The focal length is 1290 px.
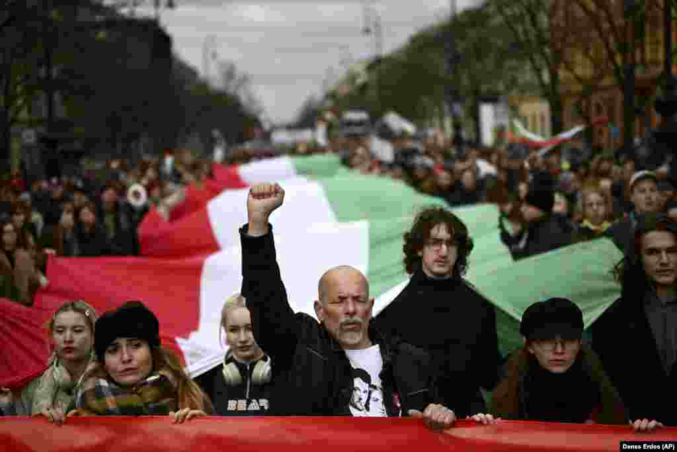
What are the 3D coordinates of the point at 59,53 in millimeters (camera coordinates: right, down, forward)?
(-5735, -3538, 26516)

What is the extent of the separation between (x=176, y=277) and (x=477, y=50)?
1473 inches

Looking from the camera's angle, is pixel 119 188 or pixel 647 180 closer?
pixel 647 180

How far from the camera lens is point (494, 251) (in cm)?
945

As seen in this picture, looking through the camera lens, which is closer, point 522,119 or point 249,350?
point 249,350

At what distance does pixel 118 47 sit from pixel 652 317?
37.1 m

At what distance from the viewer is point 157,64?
5156 cm

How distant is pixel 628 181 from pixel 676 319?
25.8ft

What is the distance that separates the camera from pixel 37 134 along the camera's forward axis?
38.3m

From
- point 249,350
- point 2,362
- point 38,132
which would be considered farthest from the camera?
point 38,132

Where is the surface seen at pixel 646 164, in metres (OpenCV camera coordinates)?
(3.94, -0.79, 16.48)

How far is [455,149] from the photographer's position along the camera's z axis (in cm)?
3809

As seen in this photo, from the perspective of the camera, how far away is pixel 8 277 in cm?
962

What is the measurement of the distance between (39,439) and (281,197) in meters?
1.19

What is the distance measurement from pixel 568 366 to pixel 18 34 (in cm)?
1867

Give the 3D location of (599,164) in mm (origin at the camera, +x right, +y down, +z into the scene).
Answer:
(3466, -815, 17078)

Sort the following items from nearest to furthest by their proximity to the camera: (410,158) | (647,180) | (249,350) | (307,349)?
1. (307,349)
2. (249,350)
3. (647,180)
4. (410,158)

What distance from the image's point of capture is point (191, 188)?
20859 mm

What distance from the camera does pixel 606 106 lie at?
50.7 metres

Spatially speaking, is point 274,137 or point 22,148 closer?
point 22,148

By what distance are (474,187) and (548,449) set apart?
36.8ft

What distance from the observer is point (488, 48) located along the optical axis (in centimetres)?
4988

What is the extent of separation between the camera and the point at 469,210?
11.1m
